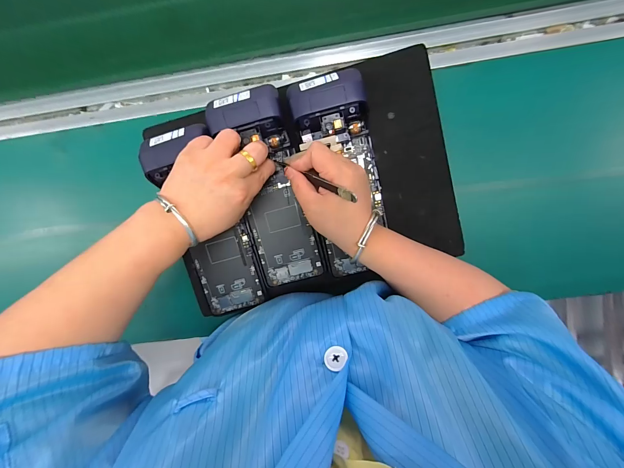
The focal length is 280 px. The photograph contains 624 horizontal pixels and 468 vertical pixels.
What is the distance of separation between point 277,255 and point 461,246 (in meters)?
0.228

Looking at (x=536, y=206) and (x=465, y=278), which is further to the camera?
(x=536, y=206)

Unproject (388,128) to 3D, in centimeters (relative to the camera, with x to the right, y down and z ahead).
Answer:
(9.1, -12.5, 33.0)

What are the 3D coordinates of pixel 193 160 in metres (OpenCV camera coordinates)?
(-0.110, -0.068, 0.259)

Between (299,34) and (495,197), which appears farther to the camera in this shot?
(495,197)

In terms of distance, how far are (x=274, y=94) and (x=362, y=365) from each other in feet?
0.907

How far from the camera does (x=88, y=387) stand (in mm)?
239

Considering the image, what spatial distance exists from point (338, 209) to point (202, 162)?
135mm

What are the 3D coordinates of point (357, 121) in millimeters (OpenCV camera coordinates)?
(49, -120, 298)

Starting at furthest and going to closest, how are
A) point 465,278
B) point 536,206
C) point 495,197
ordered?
point 495,197 → point 536,206 → point 465,278

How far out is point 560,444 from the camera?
0.545 feet

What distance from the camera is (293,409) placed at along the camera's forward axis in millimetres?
203

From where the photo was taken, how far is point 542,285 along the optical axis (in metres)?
0.323

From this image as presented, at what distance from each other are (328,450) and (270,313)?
0.134 metres

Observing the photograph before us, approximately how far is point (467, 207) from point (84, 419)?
495mm

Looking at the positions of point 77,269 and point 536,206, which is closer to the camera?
point 77,269

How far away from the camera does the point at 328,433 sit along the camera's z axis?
18.1 cm

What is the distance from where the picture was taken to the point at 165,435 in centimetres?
18.8

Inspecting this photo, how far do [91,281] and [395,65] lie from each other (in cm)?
37.3

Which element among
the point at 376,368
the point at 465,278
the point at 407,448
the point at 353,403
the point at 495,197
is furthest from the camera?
the point at 495,197

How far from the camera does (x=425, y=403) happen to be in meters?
0.190

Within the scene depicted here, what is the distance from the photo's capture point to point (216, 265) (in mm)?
356

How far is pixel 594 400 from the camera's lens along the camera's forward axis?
0.196 m
